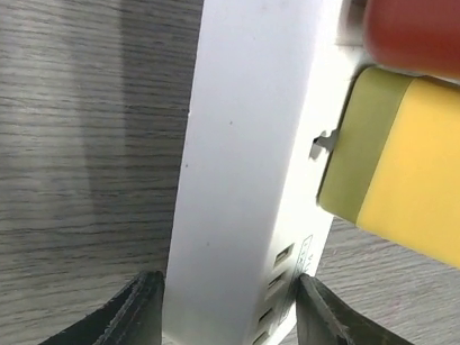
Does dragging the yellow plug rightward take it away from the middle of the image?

yes

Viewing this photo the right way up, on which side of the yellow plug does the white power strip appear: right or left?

left

